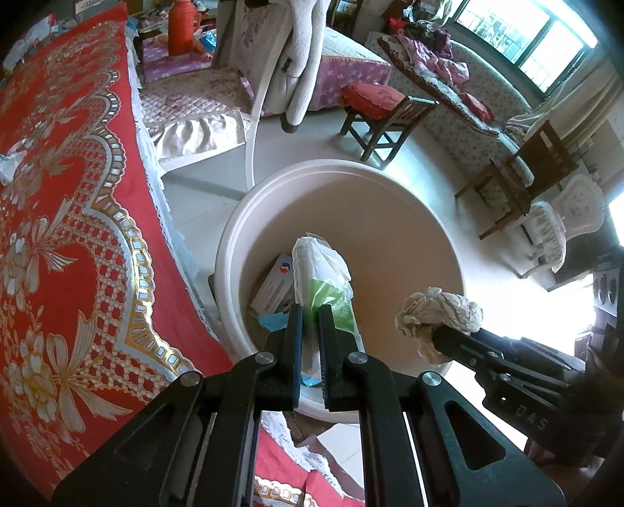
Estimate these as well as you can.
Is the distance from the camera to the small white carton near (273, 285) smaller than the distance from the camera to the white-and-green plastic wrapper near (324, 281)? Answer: no
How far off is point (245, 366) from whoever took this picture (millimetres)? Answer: 72 millimetres
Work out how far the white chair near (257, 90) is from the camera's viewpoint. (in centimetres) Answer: 53.6 centimetres
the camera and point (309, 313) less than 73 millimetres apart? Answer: no
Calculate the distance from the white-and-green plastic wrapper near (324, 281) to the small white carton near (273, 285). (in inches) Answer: 10.9 inches
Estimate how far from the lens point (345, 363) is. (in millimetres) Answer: 75 millimetres
